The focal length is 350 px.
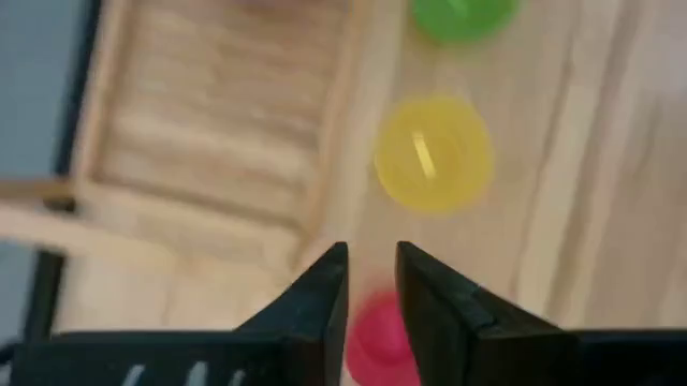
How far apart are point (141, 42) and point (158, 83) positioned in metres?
0.046

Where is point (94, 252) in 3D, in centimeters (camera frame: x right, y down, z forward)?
(-15.6, 3.5, 21.4)

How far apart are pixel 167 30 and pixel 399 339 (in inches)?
16.68

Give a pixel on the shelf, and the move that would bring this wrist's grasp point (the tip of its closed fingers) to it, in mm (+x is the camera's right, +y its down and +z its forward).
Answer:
[215,118], offset (-152, -103, 264)

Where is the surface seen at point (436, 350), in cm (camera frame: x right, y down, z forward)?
(2.0, 3.4, 7.6)

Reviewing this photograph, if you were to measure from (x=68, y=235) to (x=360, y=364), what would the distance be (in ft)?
1.005

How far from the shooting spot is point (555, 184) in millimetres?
398

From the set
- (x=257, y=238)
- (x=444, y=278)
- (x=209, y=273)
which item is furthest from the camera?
(x=257, y=238)

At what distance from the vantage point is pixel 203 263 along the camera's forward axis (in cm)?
21.7

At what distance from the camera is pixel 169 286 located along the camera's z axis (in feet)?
1.258

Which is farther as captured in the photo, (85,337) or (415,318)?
(415,318)

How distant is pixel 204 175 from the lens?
0.377m

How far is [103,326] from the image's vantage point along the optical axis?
38.2cm

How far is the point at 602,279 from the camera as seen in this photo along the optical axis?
40.7 centimetres

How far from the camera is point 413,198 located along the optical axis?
14.99 inches

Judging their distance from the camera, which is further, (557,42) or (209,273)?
(557,42)

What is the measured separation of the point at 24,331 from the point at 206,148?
0.273 m

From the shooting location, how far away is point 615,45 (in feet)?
1.289
